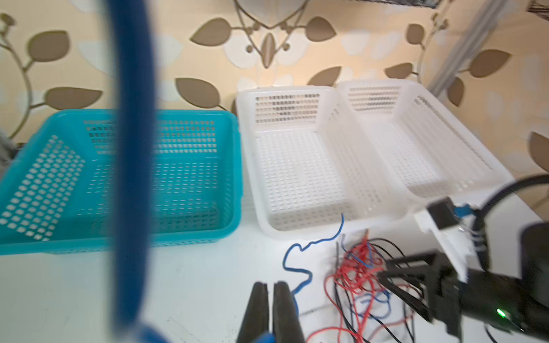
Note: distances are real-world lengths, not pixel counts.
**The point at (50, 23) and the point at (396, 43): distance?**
About 74.9 cm, straight-line.

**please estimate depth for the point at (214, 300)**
The depth is 37.4 cm.

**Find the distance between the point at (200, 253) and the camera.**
Estimated at 41.3 cm.

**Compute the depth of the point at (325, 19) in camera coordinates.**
50.9 cm.

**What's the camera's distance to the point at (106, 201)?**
It's 44.1 cm away.

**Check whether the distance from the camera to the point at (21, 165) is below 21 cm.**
nope

